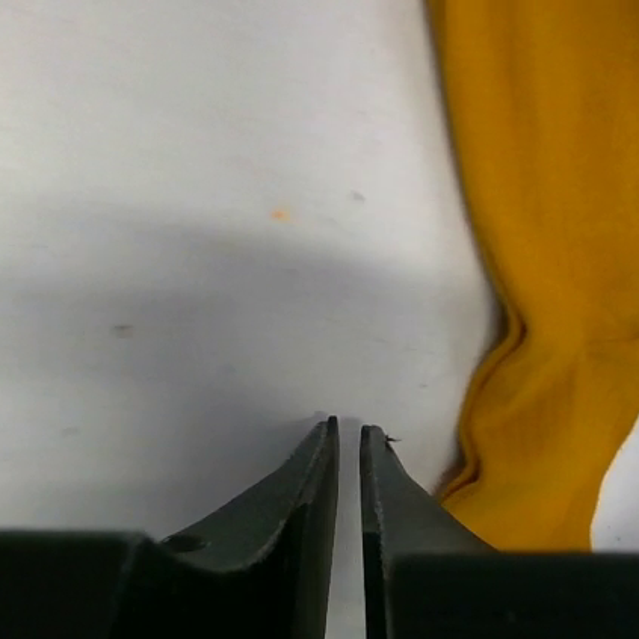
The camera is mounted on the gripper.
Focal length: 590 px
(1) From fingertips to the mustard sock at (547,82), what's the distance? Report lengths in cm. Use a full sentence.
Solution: The mustard sock at (547,82) sits 11.5cm from the gripper's fingertips.
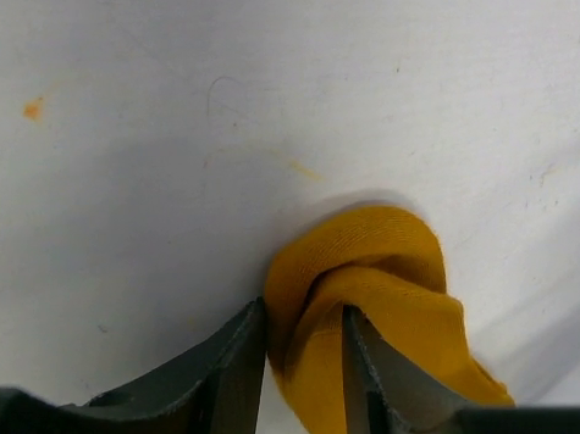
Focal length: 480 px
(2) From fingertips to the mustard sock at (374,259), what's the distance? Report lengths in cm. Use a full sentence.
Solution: The mustard sock at (374,259) sits 3.0cm from the gripper's fingertips.
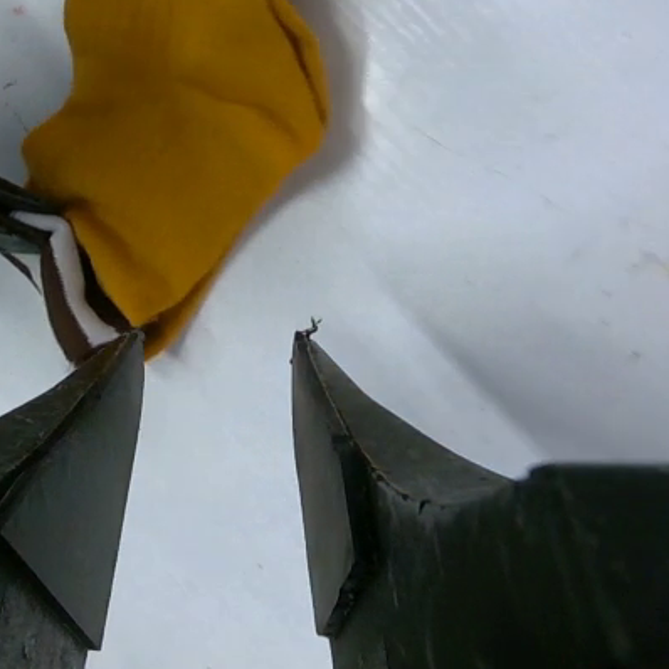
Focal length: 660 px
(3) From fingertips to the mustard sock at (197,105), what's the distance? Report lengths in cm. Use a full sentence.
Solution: The mustard sock at (197,105) sits 8.3cm from the gripper's fingertips.
